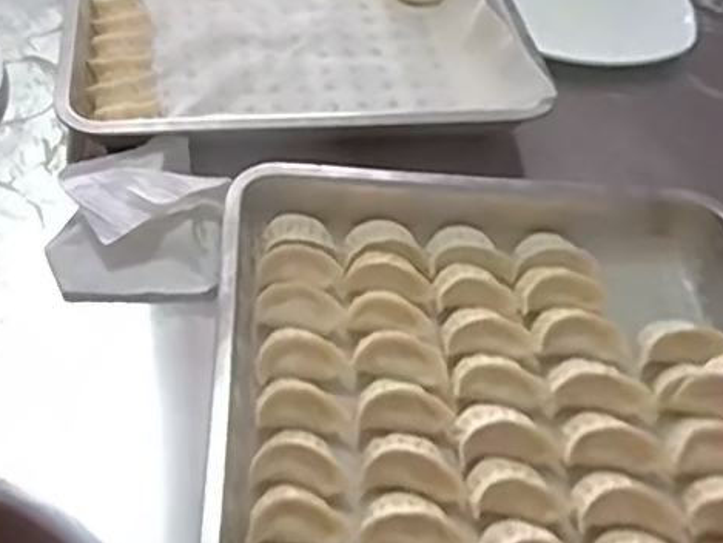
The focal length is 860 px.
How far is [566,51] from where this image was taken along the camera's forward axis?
0.778m

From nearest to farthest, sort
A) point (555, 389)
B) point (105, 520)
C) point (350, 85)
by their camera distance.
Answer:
point (555, 389), point (350, 85), point (105, 520)

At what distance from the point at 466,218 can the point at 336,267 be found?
109 millimetres

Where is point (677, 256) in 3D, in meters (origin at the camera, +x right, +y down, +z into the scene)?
(0.202, -0.014, 0.664)

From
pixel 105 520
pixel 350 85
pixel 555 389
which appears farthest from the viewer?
pixel 105 520

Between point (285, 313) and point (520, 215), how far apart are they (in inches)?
7.31

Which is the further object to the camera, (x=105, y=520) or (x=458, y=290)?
(x=105, y=520)

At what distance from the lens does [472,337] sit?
595 millimetres

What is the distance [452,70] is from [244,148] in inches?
8.03

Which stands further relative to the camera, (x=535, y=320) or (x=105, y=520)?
(x=105, y=520)

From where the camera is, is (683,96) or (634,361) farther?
(683,96)

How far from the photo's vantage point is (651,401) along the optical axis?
1.928ft

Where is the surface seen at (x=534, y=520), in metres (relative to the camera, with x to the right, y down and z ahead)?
(0.085, 0.132, 0.530)

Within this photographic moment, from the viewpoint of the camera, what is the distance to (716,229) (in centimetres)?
64.7

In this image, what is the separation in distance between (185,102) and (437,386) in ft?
0.999

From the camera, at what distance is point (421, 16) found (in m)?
0.801

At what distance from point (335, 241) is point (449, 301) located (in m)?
0.088

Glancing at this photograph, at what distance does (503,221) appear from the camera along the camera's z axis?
0.652 meters

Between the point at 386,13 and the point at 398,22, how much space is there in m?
0.018

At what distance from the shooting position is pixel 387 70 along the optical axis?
2.501 ft

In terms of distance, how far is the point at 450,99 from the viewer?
74.0 cm

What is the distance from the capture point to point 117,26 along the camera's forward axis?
719 millimetres

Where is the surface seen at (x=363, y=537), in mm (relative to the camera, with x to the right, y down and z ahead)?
(-4, 145, 513)
